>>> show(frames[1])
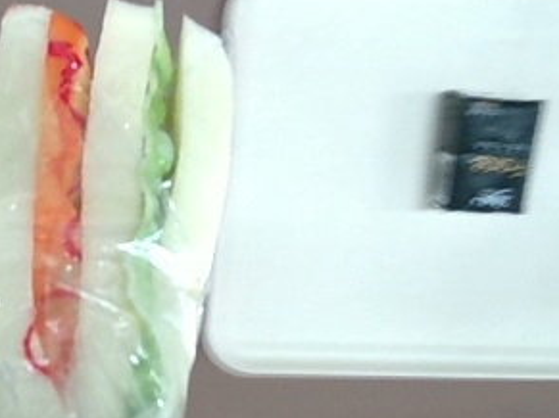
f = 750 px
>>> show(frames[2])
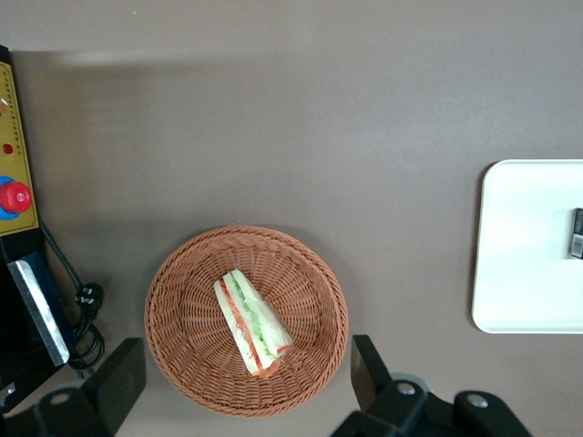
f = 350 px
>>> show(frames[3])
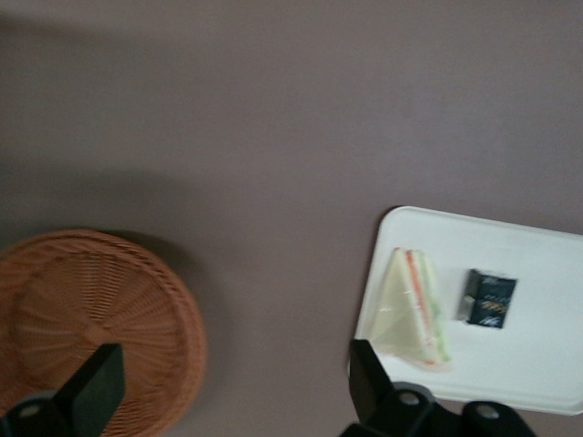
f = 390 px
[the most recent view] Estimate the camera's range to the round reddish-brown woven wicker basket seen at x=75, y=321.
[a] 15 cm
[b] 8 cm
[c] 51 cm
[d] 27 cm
[c]

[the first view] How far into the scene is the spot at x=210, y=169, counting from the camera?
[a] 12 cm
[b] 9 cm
[a]

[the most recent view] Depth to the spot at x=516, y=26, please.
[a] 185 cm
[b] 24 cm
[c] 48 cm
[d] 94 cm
[c]

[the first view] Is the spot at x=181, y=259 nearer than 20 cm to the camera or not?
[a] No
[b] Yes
[b]

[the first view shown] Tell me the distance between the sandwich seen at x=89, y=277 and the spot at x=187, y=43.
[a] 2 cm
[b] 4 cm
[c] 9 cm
[b]

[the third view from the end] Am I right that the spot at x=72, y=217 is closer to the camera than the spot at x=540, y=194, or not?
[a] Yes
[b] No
[a]

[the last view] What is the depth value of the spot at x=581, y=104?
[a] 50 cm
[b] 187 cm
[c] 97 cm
[a]

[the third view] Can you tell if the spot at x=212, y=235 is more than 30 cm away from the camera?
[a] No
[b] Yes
[b]

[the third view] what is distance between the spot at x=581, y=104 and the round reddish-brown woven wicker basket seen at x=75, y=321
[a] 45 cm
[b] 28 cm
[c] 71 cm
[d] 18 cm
[c]

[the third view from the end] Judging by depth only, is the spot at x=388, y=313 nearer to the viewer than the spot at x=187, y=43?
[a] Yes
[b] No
[b]

